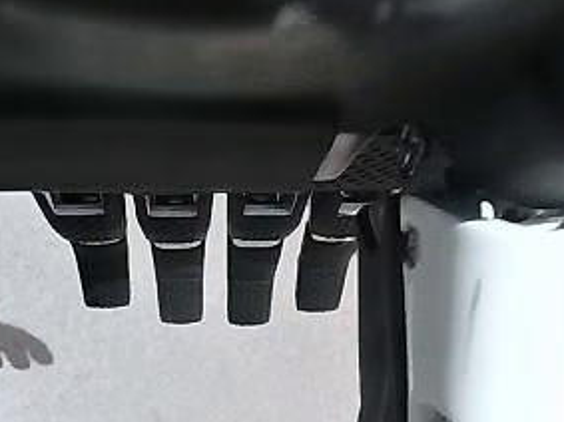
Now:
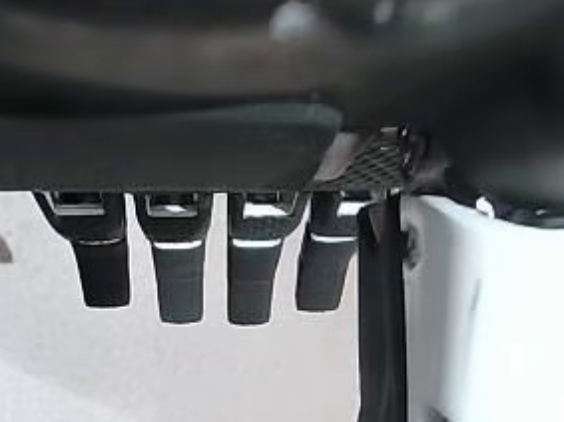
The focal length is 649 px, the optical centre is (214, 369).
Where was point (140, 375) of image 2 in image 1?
out of view
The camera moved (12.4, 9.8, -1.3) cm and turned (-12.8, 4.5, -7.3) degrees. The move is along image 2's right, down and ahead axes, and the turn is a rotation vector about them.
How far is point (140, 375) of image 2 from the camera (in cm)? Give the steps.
In image 1: out of view, so can't triangulate
Depth ≈ 80.2 cm
